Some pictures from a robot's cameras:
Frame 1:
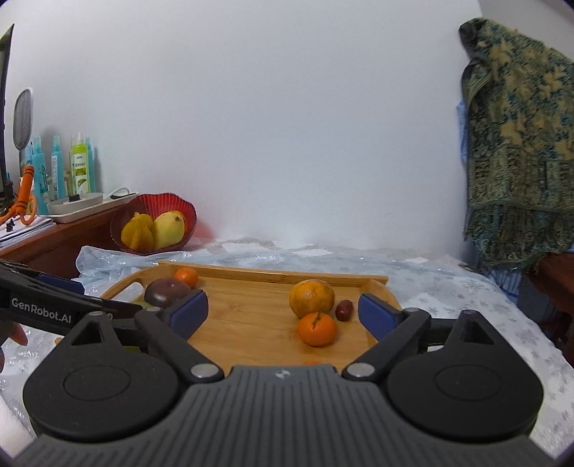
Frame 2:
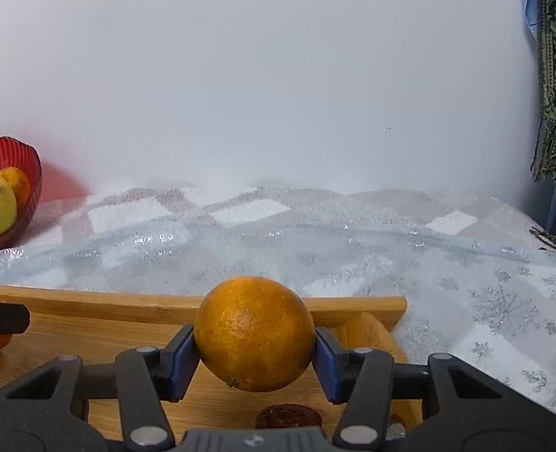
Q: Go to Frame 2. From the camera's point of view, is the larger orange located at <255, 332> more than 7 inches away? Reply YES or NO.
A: NO
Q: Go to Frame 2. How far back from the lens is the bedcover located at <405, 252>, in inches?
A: about 12.2 inches
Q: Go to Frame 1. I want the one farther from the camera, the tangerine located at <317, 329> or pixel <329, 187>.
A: pixel <329, 187>
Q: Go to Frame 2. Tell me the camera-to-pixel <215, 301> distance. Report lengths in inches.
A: about 4.9 inches
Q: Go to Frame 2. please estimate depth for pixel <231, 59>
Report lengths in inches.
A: about 16.6 inches
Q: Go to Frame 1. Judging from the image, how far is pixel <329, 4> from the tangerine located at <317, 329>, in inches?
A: about 29.2 inches
